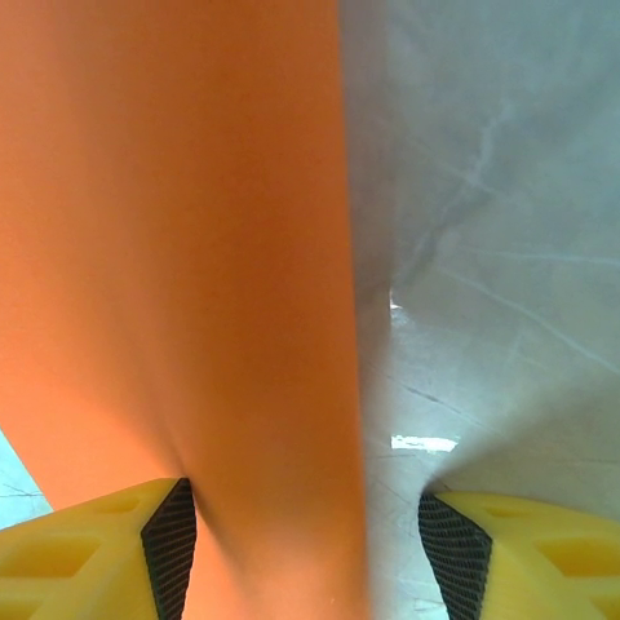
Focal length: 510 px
Relative to the jaws and in their own frame, the paper at (160, 233) is 2 cm left, 5 cm up and 1 cm back.
